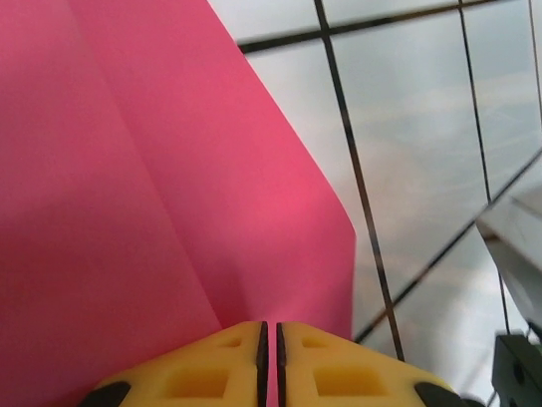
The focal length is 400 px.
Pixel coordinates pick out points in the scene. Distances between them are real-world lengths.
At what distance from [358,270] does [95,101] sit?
9.7 cm

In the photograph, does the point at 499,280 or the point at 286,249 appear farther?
the point at 499,280

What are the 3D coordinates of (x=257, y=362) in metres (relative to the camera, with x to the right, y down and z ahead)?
(-0.002, 0.029, 0.072)

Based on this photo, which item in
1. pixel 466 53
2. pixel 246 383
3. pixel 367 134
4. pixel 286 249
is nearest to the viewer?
pixel 246 383

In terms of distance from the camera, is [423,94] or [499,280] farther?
[499,280]

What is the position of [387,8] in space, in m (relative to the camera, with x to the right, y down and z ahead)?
(0.043, -0.071, 0.143)

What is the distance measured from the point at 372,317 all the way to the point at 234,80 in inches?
3.73

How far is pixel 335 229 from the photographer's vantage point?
0.13m

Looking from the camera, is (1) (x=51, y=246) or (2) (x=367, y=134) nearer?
(1) (x=51, y=246)

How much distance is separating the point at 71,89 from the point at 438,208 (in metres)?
0.15

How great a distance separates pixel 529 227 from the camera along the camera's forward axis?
8.8 cm

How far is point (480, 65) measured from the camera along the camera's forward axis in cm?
19.7

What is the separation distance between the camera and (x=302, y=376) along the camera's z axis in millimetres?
66

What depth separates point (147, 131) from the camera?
0.279ft

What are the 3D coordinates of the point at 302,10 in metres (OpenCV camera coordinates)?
(0.009, -0.057, 0.115)

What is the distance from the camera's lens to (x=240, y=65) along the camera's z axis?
101mm

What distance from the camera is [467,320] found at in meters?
0.19

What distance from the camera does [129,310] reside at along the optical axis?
0.08m

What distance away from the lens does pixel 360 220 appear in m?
0.14

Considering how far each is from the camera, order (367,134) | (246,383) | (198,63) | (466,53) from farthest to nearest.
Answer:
1. (466,53)
2. (367,134)
3. (198,63)
4. (246,383)

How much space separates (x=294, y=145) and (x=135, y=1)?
2.14 inches

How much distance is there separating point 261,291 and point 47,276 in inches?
2.13

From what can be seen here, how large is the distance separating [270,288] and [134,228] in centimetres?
4.5
